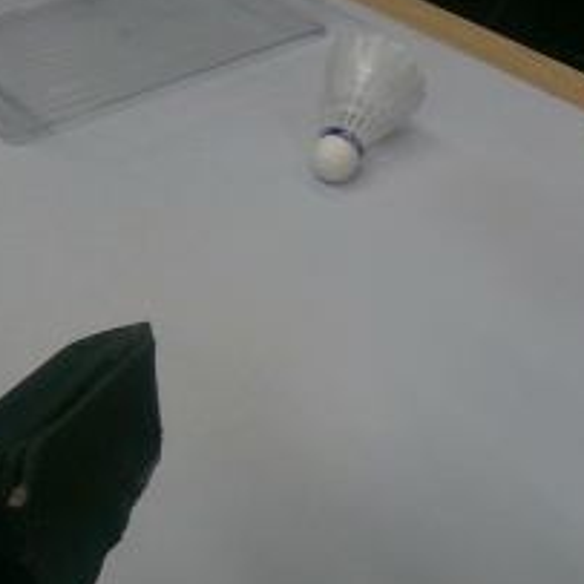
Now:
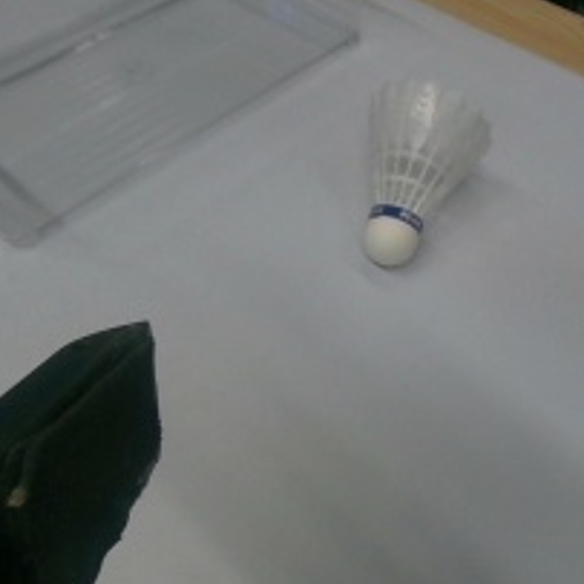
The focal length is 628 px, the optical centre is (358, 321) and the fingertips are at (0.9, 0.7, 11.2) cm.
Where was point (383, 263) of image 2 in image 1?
[328, 179]
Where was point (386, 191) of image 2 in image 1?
[333, 118]
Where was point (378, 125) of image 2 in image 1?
[331, 72]
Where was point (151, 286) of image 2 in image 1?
[126, 183]
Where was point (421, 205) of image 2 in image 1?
[362, 133]
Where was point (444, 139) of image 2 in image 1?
[384, 82]
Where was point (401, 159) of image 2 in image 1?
[347, 94]
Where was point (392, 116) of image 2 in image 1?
[343, 61]
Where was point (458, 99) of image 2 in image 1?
[398, 50]
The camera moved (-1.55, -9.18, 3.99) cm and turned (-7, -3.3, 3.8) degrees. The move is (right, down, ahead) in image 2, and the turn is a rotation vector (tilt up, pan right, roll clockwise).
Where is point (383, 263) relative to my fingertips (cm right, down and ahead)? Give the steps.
Match in image 1: (328, 179)
Lens distortion: small
Corrected for the turn = (328, 179) rotated by (7, 3.3, -3.8) degrees = (352, 97)
Shift in y = 97 − 263 = -166 px
Pixels from centre = 97 − 321 = -224 px
Depth = (focal length × move down − pixels from centre × move ahead) / shift = (628 × (-9.18) − (-224) × 3.99) / (-166) = (-5765.04 − (-893.76)) / (-166) = -4871.28 / (-166) = 29.3 cm
Right of the camera = (x − centre x) × depth / focal length = (383 − 358) × 29.3 / 628 = 1.2 cm
Down from the camera = (y − centre y) × depth / focal length = (263 − 321) × 29.3 / 628 = -2.7 cm
Offset = (right, down, depth) − fingertips = (1.2, -2.7, 29.3) − (0.9, 0.7, 11.2) = (0.3, -3.4, 18.1) cm
If I closed now, would that point be between the fingertips? no
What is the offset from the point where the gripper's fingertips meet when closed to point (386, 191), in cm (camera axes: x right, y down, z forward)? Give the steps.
Match in image 1: (333, 118)
Lens distortion: small
Corrected for the turn = (333, 118) rotated by (7, 3.3, -3.8) degrees = (352, 31)
Shift in y = 31 − 191 = -160 px
Pixels from centre = 31 − 321 = -290 px
Depth = (focal length × move down − pixels from centre × move ahead) / shift = (628 × (-9.18) − (-290) × 3.99) / (-160) = (-5765.04 − (-1157.1)) / (-160) = -4607.94 / (-160) = 28.8 cm
Right of the camera = (x − centre x) × depth / focal length = (386 − 358) × 28.8 / 628 = 1.3 cm
Down from the camera = (y − centre y) × depth / focal length = (191 − 321) × 28.8 / 628 = -6.0 cm
Offset = (right, down, depth) − fingertips = (1.3, -6.0, 28.8) − (0.9, 0.7, 11.2) = (0.4, -6.7, 17.6) cm
If I closed now, would that point be between the fingertips? no
